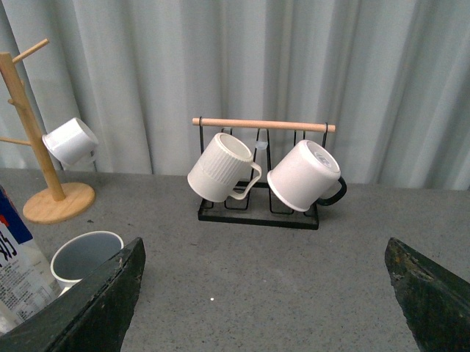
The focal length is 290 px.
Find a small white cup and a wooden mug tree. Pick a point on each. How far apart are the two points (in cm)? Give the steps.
Small white cup: at (87, 251), depth ~ 38.0 cm
Wooden mug tree: at (61, 202), depth ~ 59.1 cm
Difference across the image ~ 16.8 cm
Depth difference = 59.1 - 38.0 = 21.1 cm
Straight-line distance = sqrt(difference across the image**2 + depth difference**2) = sqrt(16.8**2 + 21.1**2) = 27.0 cm
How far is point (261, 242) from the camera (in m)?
0.504
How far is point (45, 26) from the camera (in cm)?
54.8
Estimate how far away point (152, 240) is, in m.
0.509
